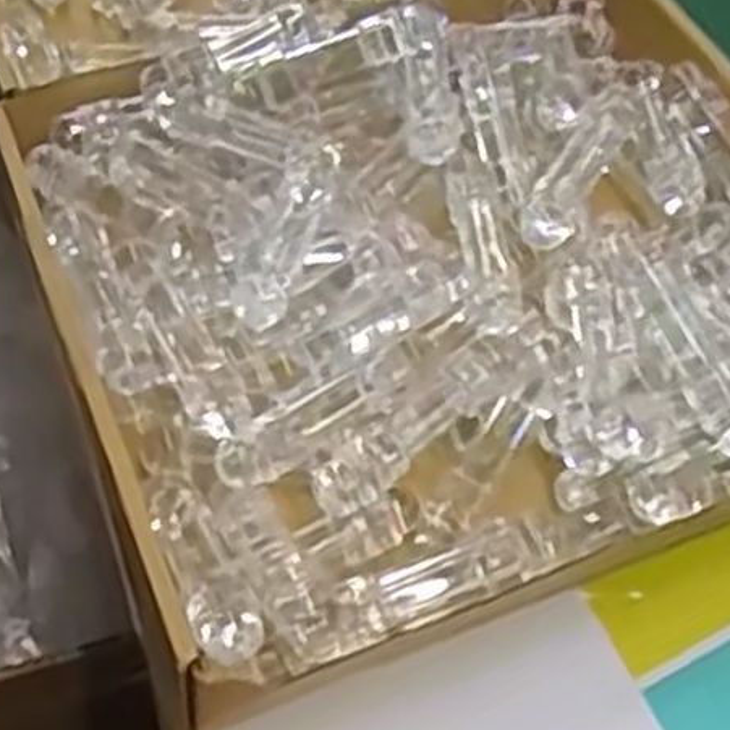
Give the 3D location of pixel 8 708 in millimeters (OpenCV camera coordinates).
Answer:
(-156, 148, 565)

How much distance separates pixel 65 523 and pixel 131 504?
0.268 meters

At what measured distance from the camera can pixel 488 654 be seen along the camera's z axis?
1.511ft

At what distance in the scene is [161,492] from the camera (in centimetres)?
47.1

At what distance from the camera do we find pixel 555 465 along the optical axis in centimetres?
48.8

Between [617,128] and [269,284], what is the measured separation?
0.192 metres

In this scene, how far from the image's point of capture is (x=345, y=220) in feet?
1.719

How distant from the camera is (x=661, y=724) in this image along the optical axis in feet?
1.487

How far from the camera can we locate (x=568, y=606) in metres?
0.469

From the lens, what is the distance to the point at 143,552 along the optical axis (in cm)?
46.3

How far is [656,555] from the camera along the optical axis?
0.484 metres

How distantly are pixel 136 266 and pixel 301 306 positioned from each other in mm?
68

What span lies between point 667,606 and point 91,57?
34.0cm

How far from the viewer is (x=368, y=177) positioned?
532 millimetres

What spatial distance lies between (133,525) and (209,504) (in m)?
0.029

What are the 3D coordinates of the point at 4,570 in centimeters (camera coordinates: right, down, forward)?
(-19.9, 11.1, 70.1)

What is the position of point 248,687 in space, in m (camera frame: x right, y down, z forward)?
(-0.037, 0.099, 0.406)

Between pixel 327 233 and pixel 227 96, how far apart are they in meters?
0.077
